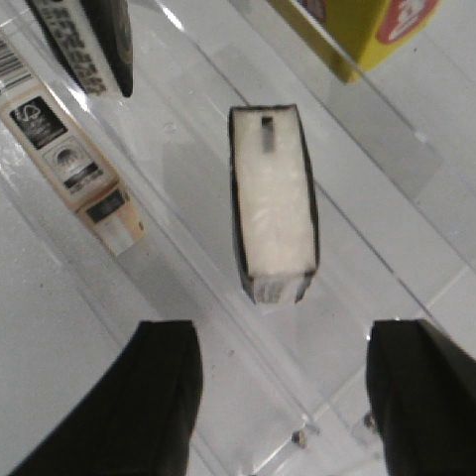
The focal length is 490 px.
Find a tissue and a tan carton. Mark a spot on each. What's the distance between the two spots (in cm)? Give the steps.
Tissue: at (274, 204), depth ≈ 15.1 cm
Tan carton: at (53, 129), depth ≈ 21.3 cm
Difference in the image plane ≈ 10.2 cm
Depth difference = 21.3 - 15.1 = 6.2 cm
Straight-line distance = √(difference in the image plane² + depth difference²) = √(10.2² + 6.2²) = 11.9 cm
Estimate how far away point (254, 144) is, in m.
0.155
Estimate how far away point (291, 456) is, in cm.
27.2
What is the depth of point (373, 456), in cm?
27.7
